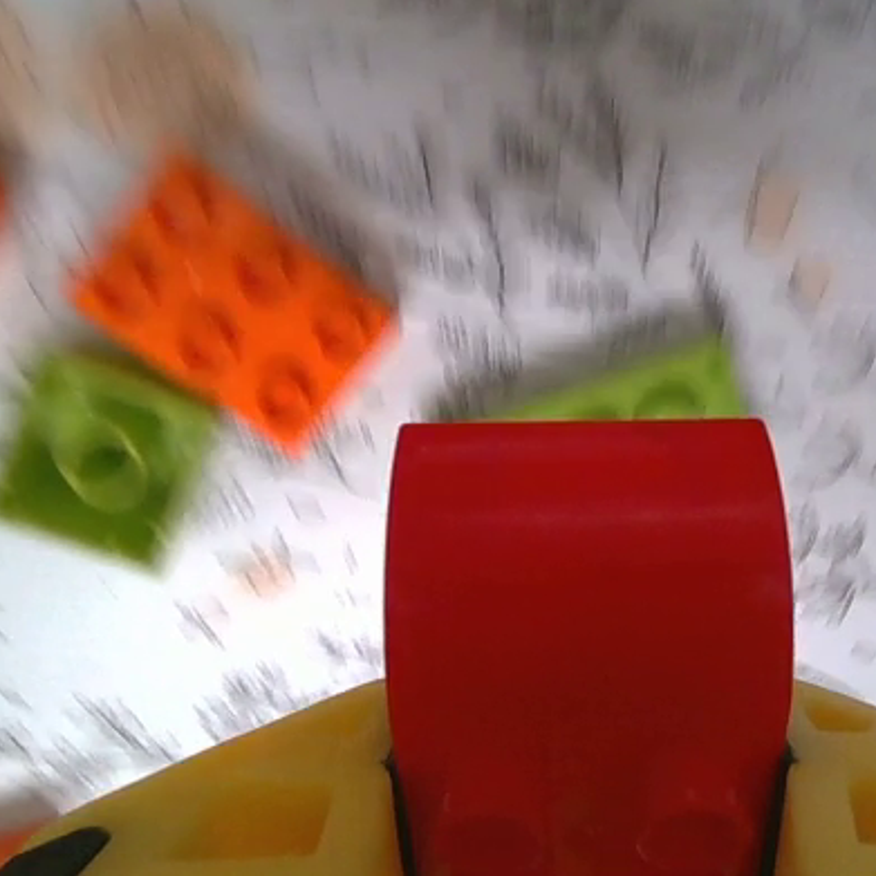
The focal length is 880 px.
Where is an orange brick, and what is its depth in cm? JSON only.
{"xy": [204, 287], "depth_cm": 14.9}
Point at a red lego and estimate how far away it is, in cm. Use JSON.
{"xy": [592, 590], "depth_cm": 6.7}
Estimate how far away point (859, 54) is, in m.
0.178
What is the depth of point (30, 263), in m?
0.160
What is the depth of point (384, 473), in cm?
18.2
